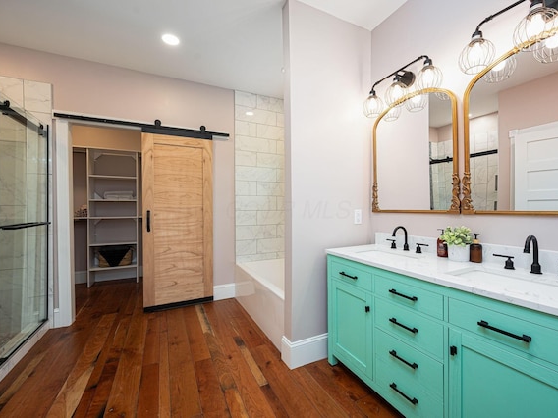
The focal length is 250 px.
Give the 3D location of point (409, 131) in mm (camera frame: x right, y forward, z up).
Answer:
(1003, 1873, 591)

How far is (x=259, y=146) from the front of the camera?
3.45 metres

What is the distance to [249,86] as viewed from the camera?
3236mm

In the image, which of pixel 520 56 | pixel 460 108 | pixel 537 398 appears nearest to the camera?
pixel 537 398

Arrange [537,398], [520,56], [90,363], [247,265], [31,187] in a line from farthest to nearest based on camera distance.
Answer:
[247,265], [31,187], [90,363], [520,56], [537,398]

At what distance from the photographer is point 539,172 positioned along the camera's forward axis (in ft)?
3.97

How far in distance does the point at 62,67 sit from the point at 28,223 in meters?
1.58

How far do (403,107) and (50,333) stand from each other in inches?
145

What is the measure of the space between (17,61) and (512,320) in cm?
409

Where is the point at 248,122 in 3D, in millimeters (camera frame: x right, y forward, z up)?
(-409, 3387, 1175)

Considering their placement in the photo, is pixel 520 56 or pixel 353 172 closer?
pixel 520 56

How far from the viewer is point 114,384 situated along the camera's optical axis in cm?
168

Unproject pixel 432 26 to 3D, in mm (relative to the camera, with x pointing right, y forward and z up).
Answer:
(1072, 1691, 1272)

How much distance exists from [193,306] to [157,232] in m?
0.97

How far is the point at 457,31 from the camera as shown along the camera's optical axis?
1.55 metres

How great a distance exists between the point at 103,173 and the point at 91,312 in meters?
2.19

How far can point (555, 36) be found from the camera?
3.72 feet

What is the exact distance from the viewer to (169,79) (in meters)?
3.02

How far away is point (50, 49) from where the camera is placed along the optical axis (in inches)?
98.4

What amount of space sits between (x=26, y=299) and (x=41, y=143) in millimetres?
1437

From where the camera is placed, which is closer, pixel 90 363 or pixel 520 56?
pixel 520 56

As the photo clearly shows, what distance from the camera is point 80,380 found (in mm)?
1729

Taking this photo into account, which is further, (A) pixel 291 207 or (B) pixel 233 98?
(B) pixel 233 98
